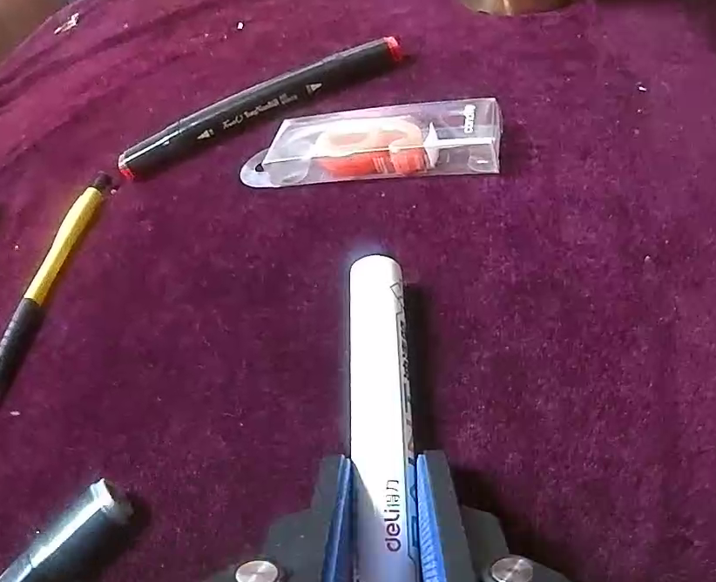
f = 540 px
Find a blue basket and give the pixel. I can't find the blue basket in this picture.
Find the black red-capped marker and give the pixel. (260,109)
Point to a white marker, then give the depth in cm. (378,353), 13.4 cm
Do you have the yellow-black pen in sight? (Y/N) Y
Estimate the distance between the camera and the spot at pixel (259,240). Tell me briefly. It's roughly 19.3 cm from the lens.
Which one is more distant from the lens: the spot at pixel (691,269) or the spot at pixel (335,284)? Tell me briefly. That would be the spot at pixel (335,284).
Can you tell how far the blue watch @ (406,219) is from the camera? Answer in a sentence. This image doesn't seem to have a blue watch in it.
